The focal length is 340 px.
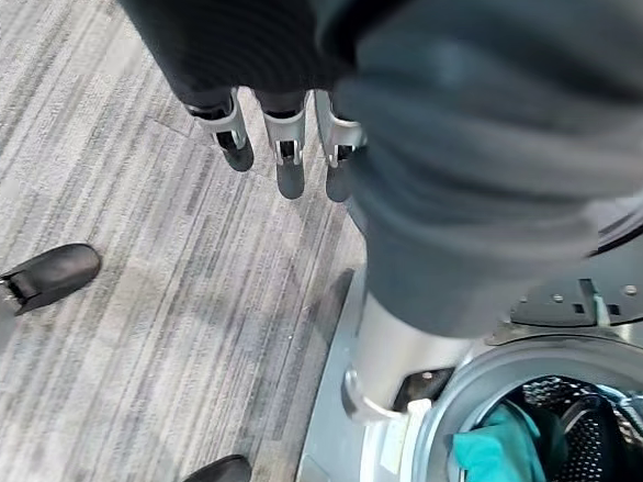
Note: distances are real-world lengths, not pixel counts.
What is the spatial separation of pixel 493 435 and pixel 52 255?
0.608 m

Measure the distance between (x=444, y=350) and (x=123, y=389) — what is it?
57.0 cm

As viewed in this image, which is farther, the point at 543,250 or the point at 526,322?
the point at 526,322

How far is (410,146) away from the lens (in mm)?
62

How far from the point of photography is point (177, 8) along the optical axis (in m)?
0.066

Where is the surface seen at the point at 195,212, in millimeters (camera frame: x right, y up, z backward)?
(-207, 46, -567)

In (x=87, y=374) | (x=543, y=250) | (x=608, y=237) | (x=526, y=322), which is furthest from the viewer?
(x=87, y=374)

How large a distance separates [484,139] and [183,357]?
0.577 meters

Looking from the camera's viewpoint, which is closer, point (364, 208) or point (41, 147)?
point (364, 208)

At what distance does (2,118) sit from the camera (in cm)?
49.6

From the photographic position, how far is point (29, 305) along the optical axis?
1.505ft

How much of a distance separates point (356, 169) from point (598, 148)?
0.139ft

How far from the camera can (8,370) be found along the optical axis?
1.510ft

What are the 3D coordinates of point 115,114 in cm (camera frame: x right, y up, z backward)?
(-32.1, 19.6, -54.5)

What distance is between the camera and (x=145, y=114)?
0.559m

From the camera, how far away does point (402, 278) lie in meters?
0.074

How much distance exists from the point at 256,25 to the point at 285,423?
2.082ft

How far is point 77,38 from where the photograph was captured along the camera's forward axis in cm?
54.3

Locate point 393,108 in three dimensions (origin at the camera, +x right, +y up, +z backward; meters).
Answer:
(0.013, 0.023, -0.061)

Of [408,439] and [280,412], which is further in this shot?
[280,412]

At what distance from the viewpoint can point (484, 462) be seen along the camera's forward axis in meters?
0.372

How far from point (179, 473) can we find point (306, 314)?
1.028 ft

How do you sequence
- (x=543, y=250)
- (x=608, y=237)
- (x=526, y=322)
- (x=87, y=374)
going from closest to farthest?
(x=543, y=250) < (x=608, y=237) < (x=526, y=322) < (x=87, y=374)
